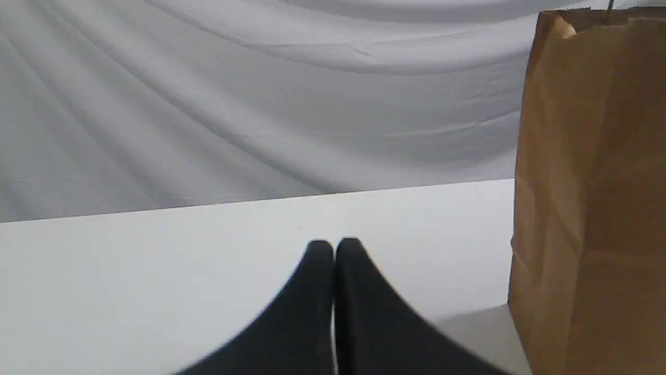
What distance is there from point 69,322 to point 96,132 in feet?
2.628

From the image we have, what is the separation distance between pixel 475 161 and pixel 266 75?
0.647m

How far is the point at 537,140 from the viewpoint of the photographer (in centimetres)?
35.6

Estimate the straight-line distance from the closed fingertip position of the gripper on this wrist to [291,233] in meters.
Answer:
0.499

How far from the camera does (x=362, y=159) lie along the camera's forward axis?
4.204ft

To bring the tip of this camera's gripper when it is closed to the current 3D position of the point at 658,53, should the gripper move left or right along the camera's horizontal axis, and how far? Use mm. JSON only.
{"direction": "right", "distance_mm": 162}

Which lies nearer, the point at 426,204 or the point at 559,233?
the point at 559,233

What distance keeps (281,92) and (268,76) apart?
0.052 meters

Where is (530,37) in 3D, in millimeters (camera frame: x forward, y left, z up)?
(1167, -501, 304)

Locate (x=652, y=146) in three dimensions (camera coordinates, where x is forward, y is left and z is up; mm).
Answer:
(252, -173, 7)

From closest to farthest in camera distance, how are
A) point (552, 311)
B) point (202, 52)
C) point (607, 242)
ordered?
point (607, 242), point (552, 311), point (202, 52)

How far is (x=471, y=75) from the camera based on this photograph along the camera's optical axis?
119.8cm

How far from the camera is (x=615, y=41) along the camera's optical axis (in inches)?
9.98

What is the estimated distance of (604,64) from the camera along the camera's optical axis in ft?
0.851

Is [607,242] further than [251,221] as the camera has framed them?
No

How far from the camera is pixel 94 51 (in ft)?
3.587

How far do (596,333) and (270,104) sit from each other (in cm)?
96.6

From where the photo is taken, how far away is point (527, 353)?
15.39 inches

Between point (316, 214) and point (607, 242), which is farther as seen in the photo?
point (316, 214)

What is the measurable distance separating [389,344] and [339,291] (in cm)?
2.7

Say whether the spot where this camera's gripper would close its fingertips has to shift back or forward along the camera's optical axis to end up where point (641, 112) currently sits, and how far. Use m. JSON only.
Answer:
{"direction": "forward", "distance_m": 0.126}

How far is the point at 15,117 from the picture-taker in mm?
1141

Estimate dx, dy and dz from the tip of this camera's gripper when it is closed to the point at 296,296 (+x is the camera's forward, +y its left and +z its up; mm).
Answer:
(-35, 7, 4)

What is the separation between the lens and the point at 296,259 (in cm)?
55.6

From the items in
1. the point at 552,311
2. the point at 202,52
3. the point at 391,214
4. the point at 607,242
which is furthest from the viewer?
the point at 202,52

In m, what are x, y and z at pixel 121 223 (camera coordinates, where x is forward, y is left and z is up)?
(0.671, 0.293, -0.089)

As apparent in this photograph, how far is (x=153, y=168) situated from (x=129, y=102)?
0.593ft
